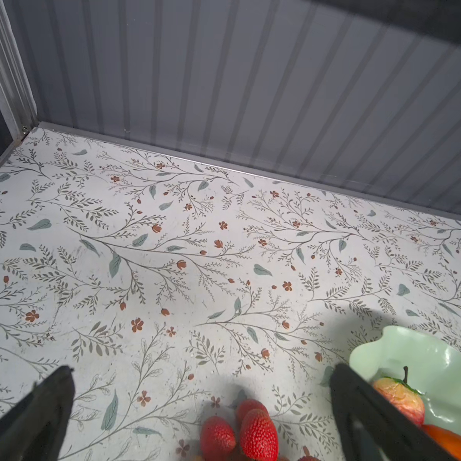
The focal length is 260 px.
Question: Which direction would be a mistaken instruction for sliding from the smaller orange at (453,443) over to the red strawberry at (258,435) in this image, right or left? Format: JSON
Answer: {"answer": "right"}

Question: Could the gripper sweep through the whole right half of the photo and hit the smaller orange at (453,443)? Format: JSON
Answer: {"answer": "yes"}

